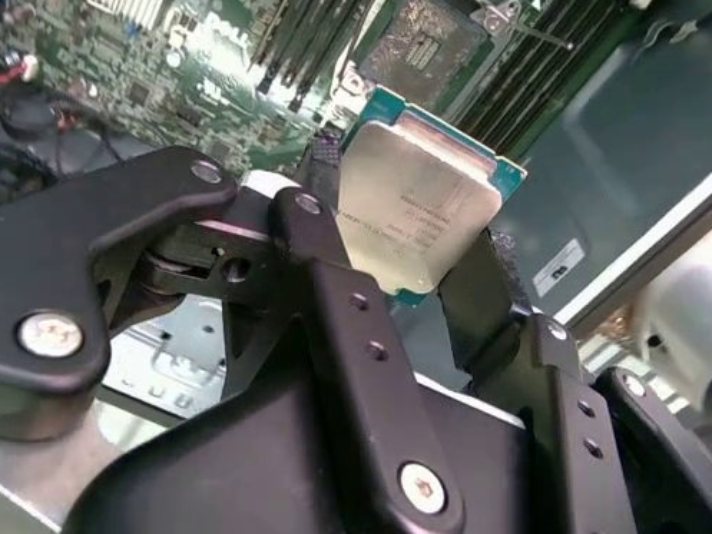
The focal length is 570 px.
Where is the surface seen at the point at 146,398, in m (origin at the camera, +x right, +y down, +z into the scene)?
(-0.140, 0.088, 0.381)

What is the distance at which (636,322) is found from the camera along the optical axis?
436mm

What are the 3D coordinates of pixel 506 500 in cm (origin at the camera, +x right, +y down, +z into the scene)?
(2.0, 3.2, 7.7)

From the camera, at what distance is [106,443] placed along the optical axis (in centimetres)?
6.6

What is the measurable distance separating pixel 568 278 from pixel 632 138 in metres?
0.077

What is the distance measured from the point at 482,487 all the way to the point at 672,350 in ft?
1.282

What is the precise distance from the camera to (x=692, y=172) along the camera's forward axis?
0.714 ft

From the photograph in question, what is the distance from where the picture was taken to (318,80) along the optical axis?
0.335 m

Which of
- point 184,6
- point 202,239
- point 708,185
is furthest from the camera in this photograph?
point 184,6

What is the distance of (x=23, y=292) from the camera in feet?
0.214

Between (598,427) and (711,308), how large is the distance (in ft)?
1.140

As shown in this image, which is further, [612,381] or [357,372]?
[612,381]

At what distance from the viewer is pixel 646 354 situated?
1.447 ft

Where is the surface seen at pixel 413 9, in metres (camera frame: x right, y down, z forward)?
(0.032, -0.142, 0.309)

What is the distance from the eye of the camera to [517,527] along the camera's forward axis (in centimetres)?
7.4

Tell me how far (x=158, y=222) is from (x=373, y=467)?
0.051 meters

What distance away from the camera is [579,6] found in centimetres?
30.5

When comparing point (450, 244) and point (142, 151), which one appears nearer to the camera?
point (450, 244)

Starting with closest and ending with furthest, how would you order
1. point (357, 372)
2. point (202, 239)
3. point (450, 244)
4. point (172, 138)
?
point (357, 372) < point (202, 239) < point (450, 244) < point (172, 138)

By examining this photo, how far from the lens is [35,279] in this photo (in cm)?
6.7

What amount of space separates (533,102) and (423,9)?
86 mm

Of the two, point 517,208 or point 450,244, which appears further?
point 517,208

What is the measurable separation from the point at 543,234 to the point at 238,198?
22.4 centimetres
